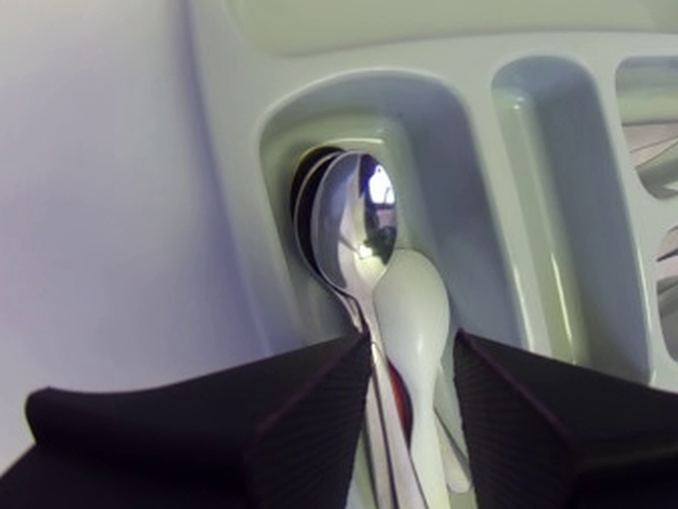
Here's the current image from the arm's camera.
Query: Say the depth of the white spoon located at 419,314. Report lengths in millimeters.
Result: 144 mm
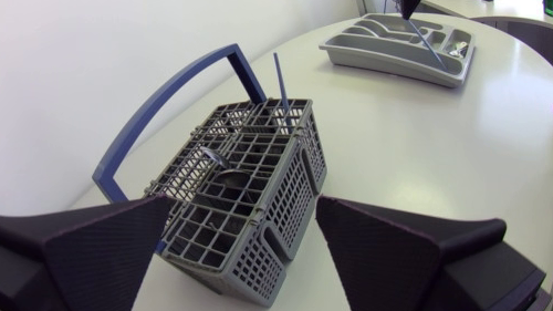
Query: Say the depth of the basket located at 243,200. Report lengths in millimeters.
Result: 212 mm
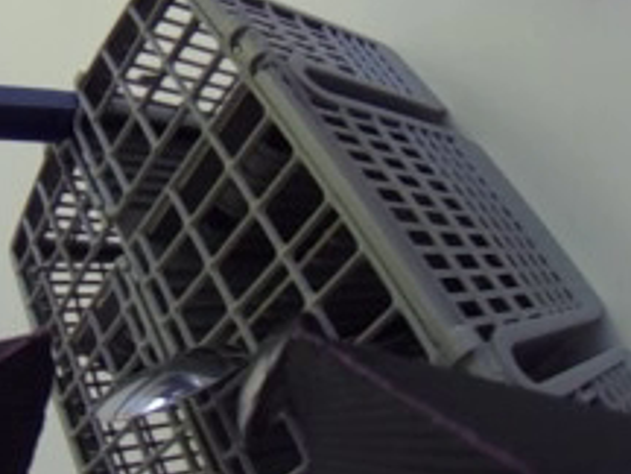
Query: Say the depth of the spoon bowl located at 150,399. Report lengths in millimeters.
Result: 140 mm
